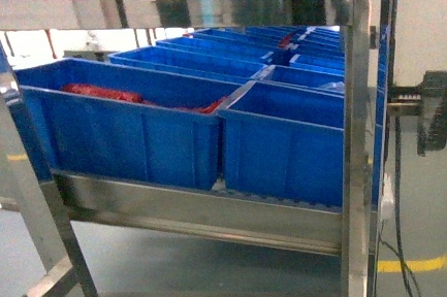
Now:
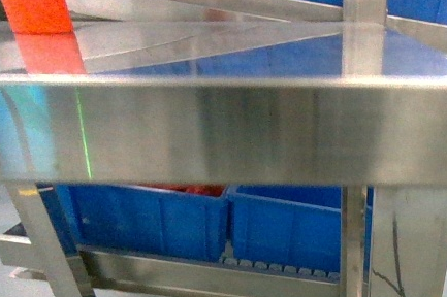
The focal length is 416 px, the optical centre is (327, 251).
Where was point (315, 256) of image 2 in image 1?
[315, 185]
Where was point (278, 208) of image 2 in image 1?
[274, 127]
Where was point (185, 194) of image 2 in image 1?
[171, 110]
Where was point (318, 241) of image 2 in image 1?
[319, 168]
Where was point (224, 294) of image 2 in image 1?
[215, 227]
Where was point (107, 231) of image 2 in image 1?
[86, 156]
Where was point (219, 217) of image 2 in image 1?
[209, 136]
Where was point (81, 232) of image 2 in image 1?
[56, 156]
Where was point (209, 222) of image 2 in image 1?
[197, 143]
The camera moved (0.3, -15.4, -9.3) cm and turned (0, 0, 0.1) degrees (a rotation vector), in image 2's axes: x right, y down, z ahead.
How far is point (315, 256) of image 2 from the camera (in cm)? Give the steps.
In image 1: (315, 185)
Lens distortion: small
With the camera's turn undone = (315, 185) rotated by (0, 0, -0.1) degrees = (315, 185)
Shift in y = 185 − 256 = -71 px
Pixels from centre = 185 − 251 = -66 px
Depth = (focal length × move down − pixels from centre × move ahead) ÷ shift = (416 × (-15.4) − (-66) × (-9.3)) ÷ (-71) = (-6406.4 − 613.8) ÷ (-71) = -7020.2 ÷ (-71) = 98.9 cm
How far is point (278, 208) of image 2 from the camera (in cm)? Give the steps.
In image 1: (274, 127)
Lens distortion: small
With the camera's turn undone = (274, 127) rotated by (0, 0, -0.1) degrees = (274, 127)
Shift in y = 127 − 208 = -81 px
Pixels from centre = 127 − 251 = -124 px
Depth = (focal length × move down − pixels from centre × move ahead) ÷ shift = (416 × (-15.4) − (-124) × (-9.3)) ÷ (-81) = (-6406.4 − 1153.2) ÷ (-81) = -7559.6 ÷ (-81) = 93.3 cm
